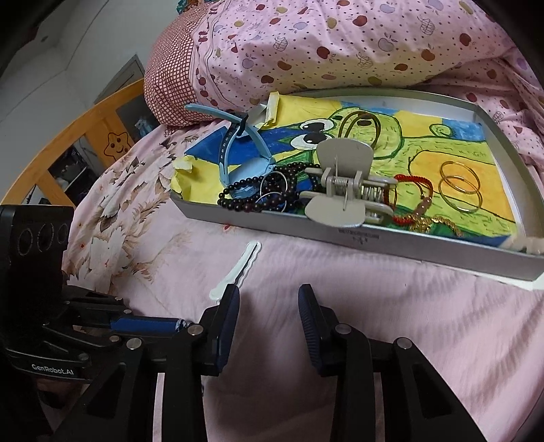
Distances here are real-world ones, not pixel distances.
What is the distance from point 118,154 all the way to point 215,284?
1.812ft

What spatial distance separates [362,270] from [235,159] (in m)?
0.202

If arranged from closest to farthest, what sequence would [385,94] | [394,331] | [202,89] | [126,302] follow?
1. [394,331]
2. [126,302]
3. [385,94]
4. [202,89]

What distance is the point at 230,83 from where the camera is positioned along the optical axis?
0.874 feet

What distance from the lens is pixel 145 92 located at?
1.250 feet

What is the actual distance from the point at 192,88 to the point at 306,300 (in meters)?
0.410

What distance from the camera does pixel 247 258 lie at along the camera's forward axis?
153mm

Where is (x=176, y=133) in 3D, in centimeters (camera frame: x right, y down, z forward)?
(-22.1, -25.0, 42.6)

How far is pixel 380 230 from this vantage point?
96mm

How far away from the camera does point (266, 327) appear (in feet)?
0.379

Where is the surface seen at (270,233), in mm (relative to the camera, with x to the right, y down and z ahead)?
(2, -3, 161)

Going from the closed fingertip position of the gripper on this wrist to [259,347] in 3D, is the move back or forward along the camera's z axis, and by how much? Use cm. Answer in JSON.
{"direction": "back", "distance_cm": 2.1}

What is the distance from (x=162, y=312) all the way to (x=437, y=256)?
0.195 metres

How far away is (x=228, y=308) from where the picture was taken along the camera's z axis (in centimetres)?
9.5

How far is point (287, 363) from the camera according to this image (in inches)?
3.86

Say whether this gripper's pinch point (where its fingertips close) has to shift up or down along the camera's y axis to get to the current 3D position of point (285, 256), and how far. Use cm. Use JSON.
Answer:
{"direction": "up", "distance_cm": 2.3}

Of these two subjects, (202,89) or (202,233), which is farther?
(202,89)

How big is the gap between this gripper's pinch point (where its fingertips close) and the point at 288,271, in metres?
0.019

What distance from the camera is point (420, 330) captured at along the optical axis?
81 mm

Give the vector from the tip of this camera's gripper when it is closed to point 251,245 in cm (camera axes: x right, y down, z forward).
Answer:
(-1.4, -3.0, 3.0)

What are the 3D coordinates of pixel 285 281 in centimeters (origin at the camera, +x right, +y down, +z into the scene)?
(1.1, 2.8, 13.1)

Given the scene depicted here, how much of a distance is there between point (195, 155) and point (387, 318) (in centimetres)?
23.8

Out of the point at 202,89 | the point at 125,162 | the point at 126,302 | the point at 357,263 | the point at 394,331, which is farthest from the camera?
the point at 125,162

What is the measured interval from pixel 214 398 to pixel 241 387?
0.019 meters

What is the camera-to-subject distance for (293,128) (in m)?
0.264

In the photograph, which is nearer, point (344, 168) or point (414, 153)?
point (344, 168)
